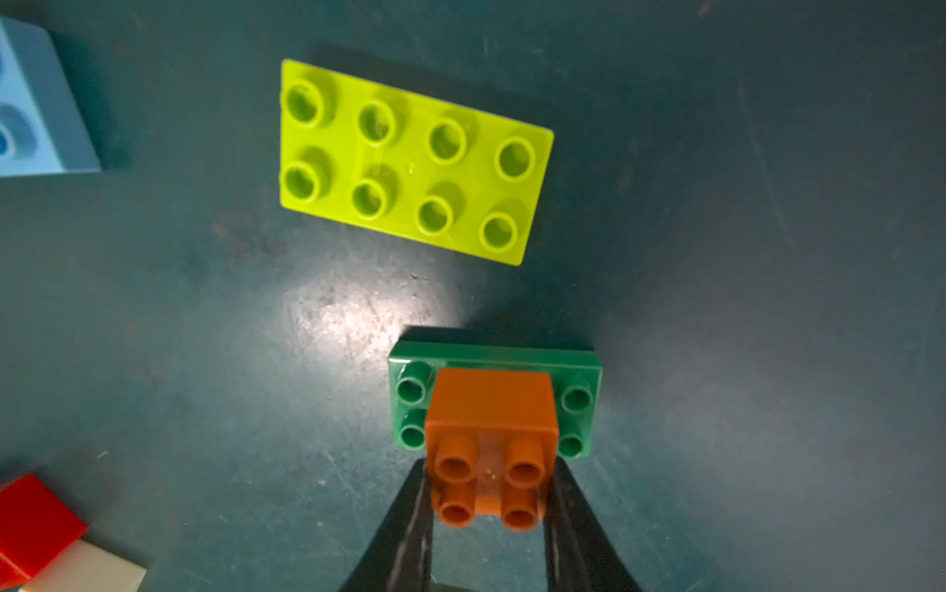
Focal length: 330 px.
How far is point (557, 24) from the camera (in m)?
0.079
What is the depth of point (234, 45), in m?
0.085
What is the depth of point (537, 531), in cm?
13.4
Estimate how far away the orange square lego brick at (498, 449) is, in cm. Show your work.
Real span: about 3.1 cm
Edges: (426, 446), (555, 453)
Span in pixels = sqrt((555 - 426)^2 + (453 - 446)^2) = 129 px
Distance = focal length * real span / span in pixels = 330 * 3.1 / 129 = 7.9 cm
